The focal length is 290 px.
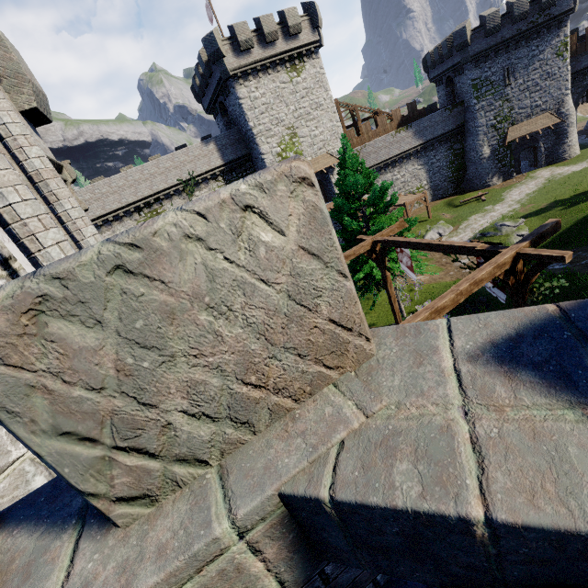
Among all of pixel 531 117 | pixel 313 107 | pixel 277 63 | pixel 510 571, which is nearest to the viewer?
pixel 510 571

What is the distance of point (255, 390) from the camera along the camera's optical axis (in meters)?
1.26

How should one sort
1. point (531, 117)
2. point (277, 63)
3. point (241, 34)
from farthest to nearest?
point (531, 117) > point (277, 63) > point (241, 34)

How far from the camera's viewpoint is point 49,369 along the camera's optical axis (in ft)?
3.08

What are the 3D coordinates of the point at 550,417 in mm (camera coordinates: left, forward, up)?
(-814, 932, -392)

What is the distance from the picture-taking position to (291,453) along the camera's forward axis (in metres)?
1.17

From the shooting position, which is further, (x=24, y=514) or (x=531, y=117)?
(x=531, y=117)

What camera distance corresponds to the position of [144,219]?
28.6 metres

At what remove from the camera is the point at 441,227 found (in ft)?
97.2

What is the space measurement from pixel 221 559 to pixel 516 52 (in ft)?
154

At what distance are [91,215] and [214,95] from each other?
17.0 m

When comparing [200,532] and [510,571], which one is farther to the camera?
[200,532]

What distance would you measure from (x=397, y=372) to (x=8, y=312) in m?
1.43

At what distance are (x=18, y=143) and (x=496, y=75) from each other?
4338 centimetres

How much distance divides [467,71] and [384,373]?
144 ft

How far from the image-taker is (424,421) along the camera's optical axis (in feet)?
3.56

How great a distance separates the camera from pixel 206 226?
1.03 meters

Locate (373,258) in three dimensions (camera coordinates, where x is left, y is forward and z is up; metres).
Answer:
(-3.54, 13.08, 1.57)

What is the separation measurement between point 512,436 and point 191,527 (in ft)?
3.72

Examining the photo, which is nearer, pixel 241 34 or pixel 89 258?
pixel 89 258

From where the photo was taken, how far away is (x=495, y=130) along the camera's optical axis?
34.4 meters

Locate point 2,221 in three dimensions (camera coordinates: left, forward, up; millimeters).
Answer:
(4476, 4512, 1107)

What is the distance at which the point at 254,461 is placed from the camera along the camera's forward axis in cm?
120
